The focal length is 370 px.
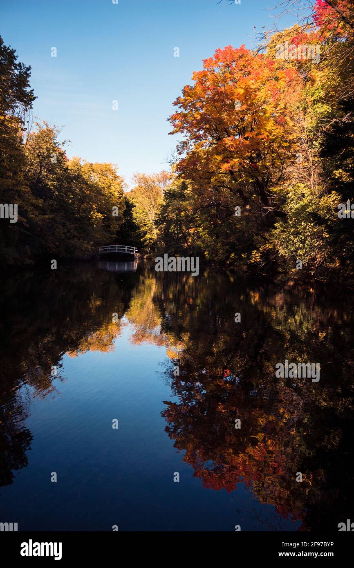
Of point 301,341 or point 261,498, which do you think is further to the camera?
point 301,341

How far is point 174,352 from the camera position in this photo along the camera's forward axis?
31.3ft

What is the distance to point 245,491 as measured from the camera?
4242 mm

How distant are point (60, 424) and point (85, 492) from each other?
1.71 metres

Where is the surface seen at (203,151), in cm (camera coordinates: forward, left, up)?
(2484, -176, 882)

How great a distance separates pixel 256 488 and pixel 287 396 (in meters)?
2.78

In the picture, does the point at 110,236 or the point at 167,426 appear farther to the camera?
the point at 110,236

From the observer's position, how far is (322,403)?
6531 mm

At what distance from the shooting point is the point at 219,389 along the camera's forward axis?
7039mm

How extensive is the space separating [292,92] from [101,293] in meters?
13.3

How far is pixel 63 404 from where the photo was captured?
6.33 m

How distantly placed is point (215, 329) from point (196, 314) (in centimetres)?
271

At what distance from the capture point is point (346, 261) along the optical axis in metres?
18.3

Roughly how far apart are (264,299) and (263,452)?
14.0 m

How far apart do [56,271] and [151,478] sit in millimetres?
31702

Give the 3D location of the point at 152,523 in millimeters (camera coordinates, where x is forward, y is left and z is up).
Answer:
(3674, 244, -2366)

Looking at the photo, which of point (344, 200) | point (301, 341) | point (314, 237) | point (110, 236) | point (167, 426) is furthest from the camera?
point (110, 236)

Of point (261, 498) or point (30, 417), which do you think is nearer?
point (261, 498)

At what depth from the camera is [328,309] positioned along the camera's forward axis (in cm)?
1605

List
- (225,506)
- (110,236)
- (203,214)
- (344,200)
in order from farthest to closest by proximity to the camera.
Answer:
(110,236), (203,214), (344,200), (225,506)

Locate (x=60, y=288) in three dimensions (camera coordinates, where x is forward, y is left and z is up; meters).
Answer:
(21.25, 6.64, -0.27)

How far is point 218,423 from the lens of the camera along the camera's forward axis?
568 cm

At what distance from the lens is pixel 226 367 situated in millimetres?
8375
